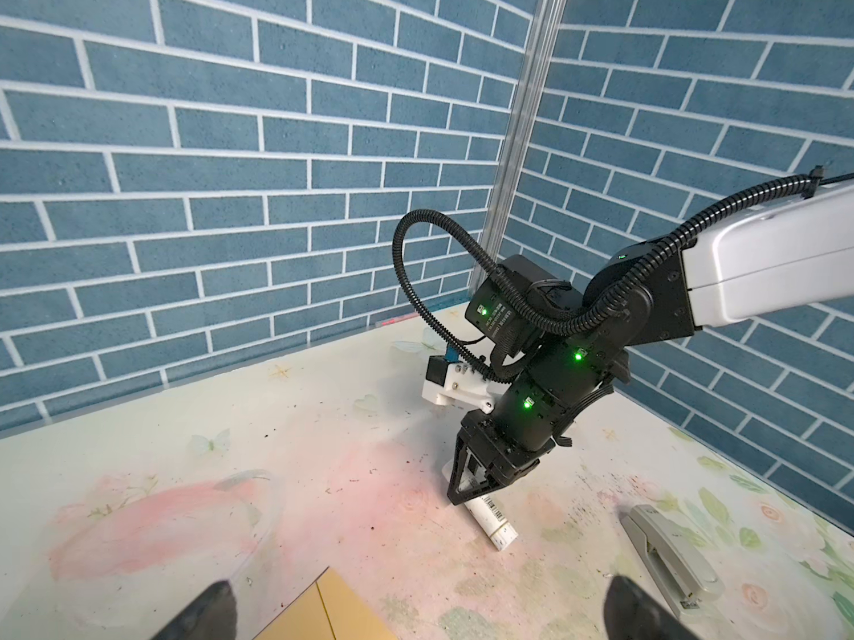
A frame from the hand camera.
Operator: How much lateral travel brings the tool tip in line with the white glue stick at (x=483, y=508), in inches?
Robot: Right: 2.9 inches
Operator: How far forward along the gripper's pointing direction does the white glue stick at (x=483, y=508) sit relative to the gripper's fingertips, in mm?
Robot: Approx. 244 millimeters
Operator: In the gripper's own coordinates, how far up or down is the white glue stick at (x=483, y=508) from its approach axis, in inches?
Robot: Down: 8.6 inches
